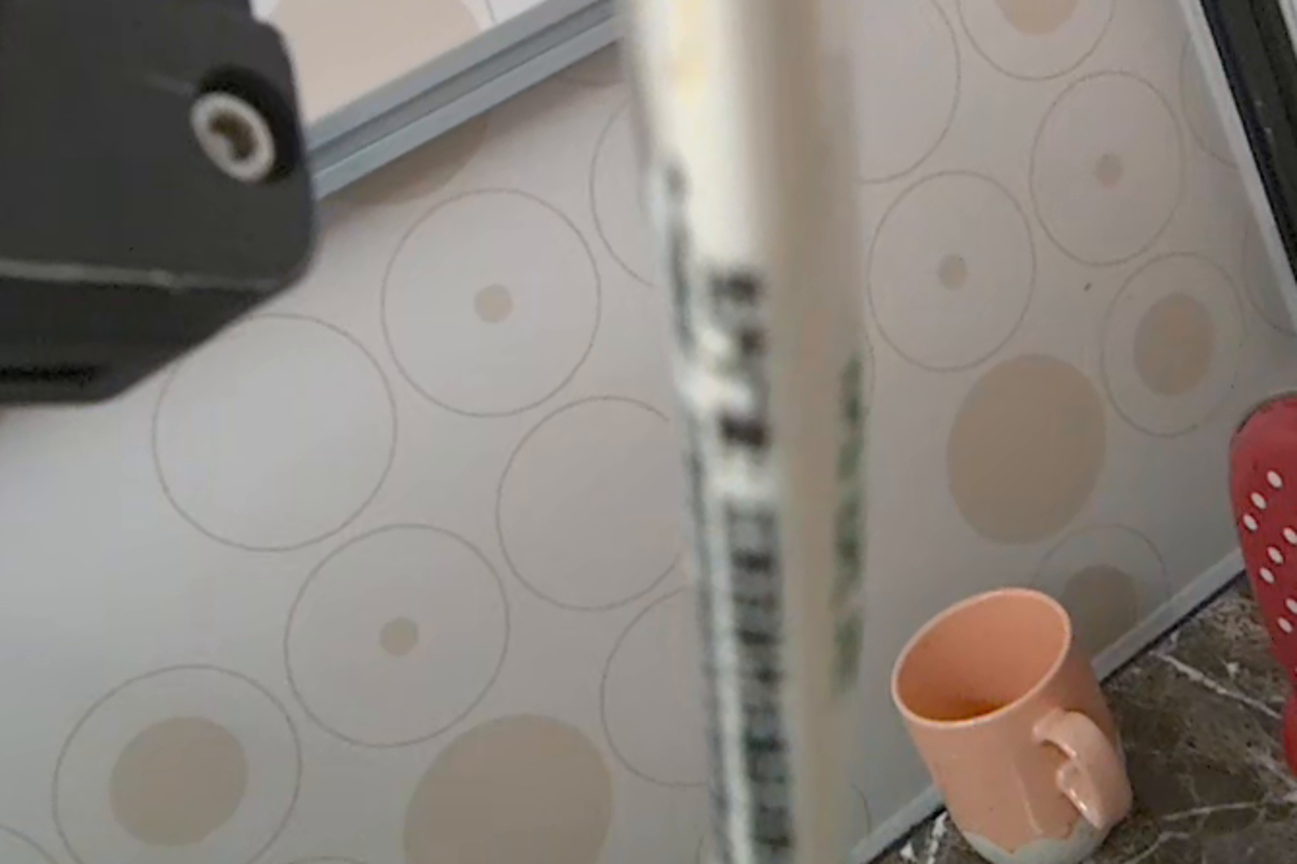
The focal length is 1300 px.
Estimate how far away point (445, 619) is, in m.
0.641
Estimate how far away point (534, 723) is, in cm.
66.4
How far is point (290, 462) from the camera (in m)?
0.605
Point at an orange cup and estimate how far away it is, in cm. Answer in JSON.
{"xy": [1040, 706], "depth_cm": 56.8}
